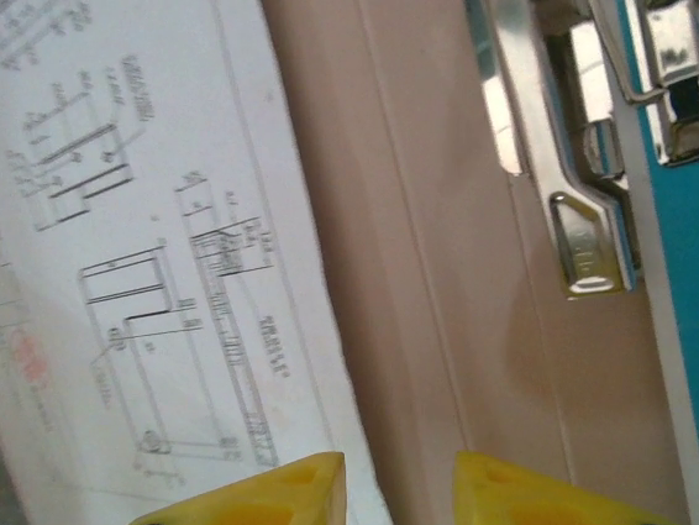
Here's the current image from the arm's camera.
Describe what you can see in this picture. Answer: A white sheet printed with technical drawings lies beside a brownish surface, with a shiny metal clip mechanism and a blue edge at the right and yellow gripper fingers at the bottom.
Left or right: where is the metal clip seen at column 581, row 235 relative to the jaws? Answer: Right.
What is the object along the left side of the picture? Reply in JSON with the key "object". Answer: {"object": "sheet of paper with technical drawings"}
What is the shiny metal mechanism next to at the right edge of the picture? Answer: It is next to a blue strip.
